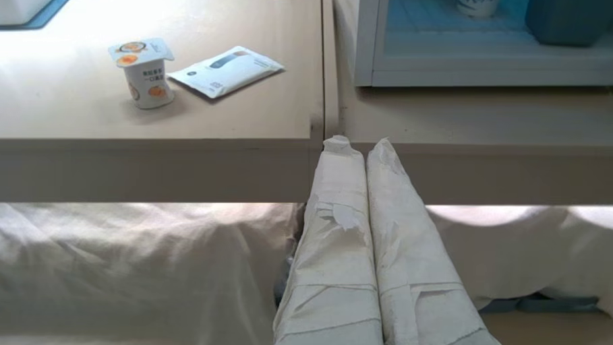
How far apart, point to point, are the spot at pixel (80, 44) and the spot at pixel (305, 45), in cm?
Looks like 33.6 centimetres.
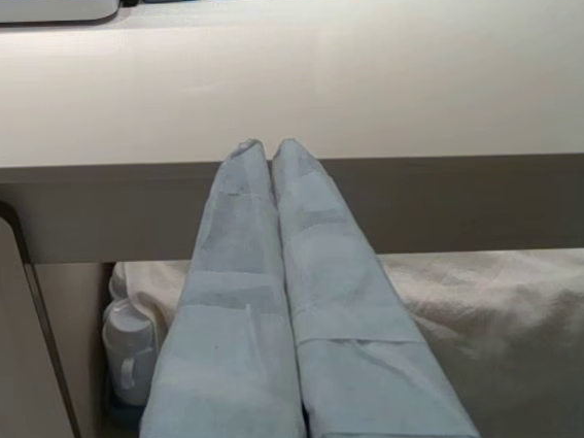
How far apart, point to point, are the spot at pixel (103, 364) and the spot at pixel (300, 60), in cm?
Looks like 46.0 centimetres.
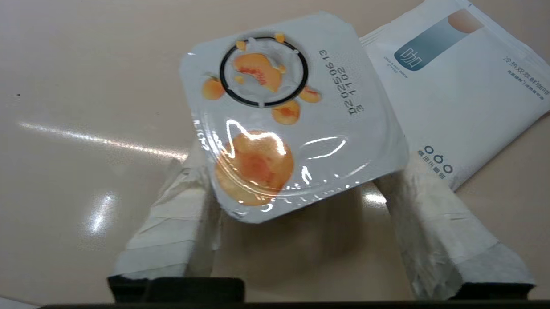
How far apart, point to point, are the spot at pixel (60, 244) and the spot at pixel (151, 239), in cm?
Looks like 9.4 centimetres.
